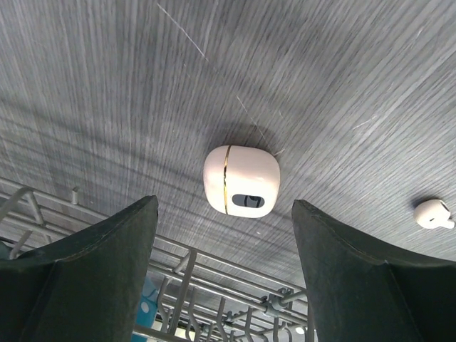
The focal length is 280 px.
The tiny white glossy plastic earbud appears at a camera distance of 158 millimetres.
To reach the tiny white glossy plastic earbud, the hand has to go right.
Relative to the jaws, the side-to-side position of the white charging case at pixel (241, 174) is 9 millimetres right.
